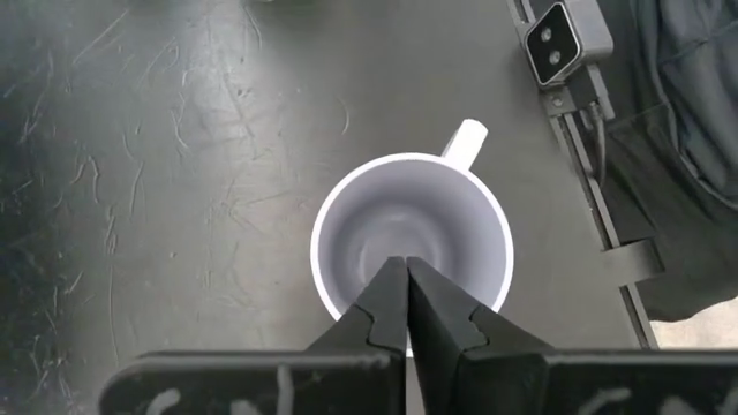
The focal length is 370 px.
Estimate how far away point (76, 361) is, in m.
0.23
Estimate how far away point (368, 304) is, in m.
0.07
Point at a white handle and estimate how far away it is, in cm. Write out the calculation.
Pixel: (467, 140)
Edge pixels: (453, 136), (479, 151)
Size in the image = sqrt((479 - 453)^2 + (151 - 136)^2) = 30 px
True size: about 1.5 cm
Depth = focal length * true size / size in the image = 370 * 1.5 / 30 = 18.5 cm
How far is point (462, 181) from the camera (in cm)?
17.0
